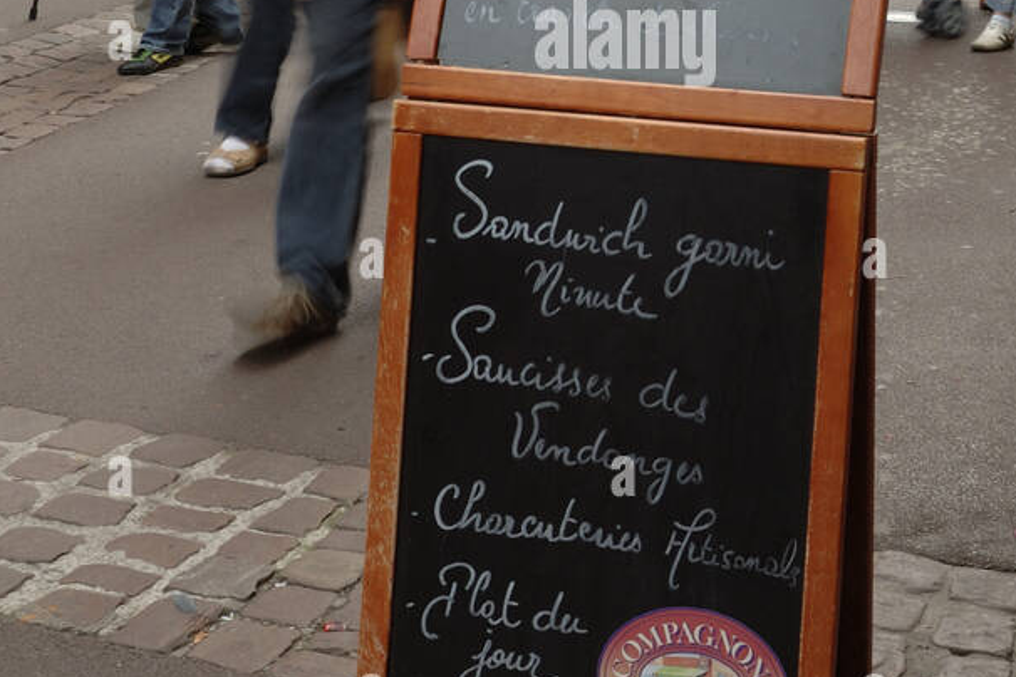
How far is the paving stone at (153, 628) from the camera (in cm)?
364.8
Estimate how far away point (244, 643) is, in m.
3.603
